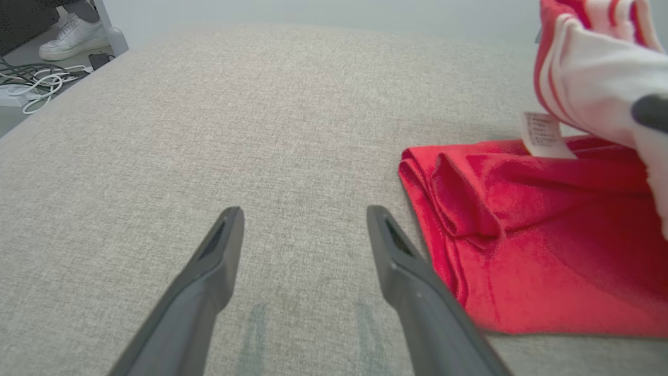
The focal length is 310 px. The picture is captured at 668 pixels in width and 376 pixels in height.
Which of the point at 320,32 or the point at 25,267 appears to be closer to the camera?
the point at 25,267

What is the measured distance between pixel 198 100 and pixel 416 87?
0.183m

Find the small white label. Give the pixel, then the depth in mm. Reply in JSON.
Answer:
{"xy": [543, 135], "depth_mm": 163}

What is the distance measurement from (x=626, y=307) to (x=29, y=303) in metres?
0.278

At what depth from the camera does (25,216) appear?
6.57 inches

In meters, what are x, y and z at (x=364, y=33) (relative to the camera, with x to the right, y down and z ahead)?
(0.038, -0.190, 0.382)

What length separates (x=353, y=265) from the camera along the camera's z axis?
0.152 metres

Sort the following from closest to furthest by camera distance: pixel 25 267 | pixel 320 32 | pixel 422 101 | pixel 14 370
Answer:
pixel 14 370, pixel 25 267, pixel 422 101, pixel 320 32

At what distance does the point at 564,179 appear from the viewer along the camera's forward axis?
0.151 m

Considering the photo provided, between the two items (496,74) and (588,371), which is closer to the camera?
(588,371)

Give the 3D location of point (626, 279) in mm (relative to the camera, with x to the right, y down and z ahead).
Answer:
(133, 42, 142)

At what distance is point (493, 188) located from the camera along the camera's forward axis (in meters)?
0.152

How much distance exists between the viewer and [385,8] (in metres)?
0.628

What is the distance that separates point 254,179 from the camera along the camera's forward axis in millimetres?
186

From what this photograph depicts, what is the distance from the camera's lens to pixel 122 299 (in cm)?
13.7

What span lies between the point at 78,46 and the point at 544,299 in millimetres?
1554

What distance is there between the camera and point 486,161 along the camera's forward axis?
151mm

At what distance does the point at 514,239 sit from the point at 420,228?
4.4cm
